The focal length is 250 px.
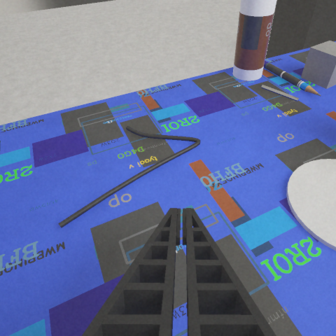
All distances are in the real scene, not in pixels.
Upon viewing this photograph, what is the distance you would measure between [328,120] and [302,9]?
1.24 metres

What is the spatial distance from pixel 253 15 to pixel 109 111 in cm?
20.7

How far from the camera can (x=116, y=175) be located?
239 millimetres

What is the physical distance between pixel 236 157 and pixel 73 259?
0.16 metres

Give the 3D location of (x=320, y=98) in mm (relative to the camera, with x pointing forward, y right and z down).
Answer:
(308, 194, -89)

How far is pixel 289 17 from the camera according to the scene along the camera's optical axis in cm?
126.2

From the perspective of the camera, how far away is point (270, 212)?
0.20 metres

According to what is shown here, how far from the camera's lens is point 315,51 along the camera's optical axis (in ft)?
1.04

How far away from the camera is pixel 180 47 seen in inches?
96.93

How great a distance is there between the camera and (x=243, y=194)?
0.21m

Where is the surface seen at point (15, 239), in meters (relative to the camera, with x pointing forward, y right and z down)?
(0.200, -0.114, 0.053)

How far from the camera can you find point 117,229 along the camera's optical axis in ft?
0.65

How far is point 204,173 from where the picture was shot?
0.762ft

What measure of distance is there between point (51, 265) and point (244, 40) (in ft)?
1.06

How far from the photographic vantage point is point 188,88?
1.135ft

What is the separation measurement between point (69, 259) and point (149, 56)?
7.939 feet

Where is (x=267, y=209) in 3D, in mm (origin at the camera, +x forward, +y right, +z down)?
(199, 81, 33)
